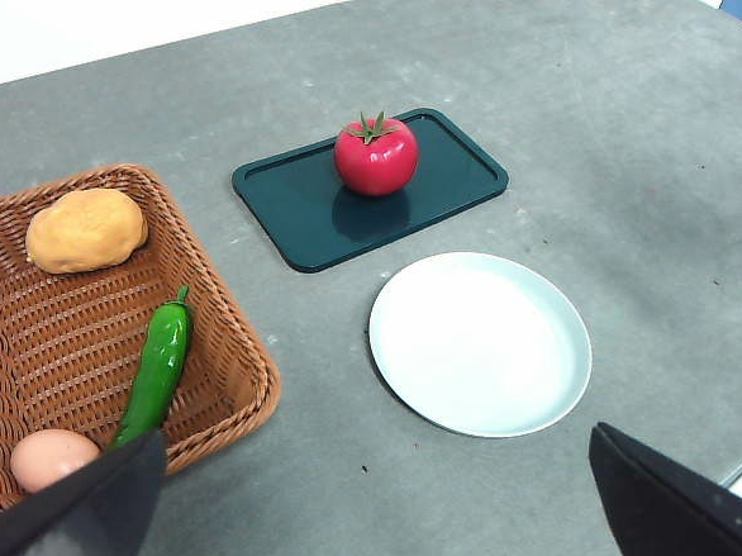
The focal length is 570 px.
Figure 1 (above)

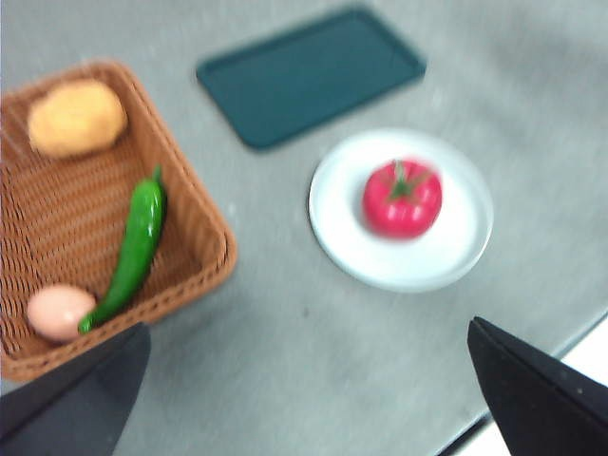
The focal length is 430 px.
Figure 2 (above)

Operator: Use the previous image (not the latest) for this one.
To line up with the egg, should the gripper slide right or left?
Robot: left
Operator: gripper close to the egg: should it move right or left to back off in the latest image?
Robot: right
